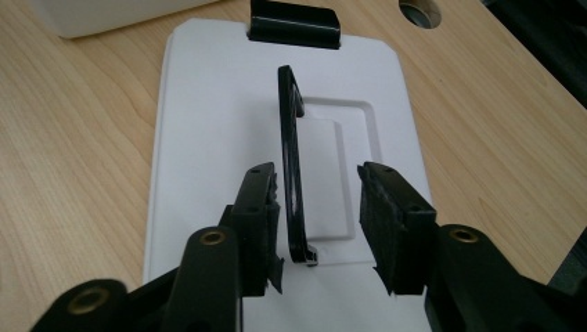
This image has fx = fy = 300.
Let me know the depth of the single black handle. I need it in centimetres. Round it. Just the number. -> 14
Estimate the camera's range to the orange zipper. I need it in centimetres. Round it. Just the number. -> not in view
